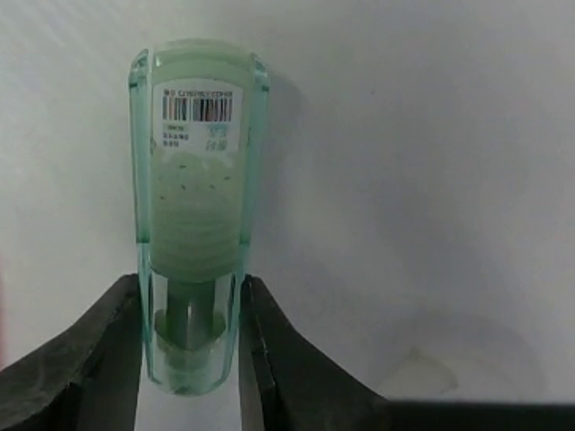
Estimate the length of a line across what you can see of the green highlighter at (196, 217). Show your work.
Physical span ≈ 2.5 cm
Edge pixels: (136, 217), (251, 217)
Apparent span = 251 - 136 = 115 px
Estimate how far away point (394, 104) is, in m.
0.146
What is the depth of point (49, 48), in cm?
14.6
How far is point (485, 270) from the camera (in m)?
0.161
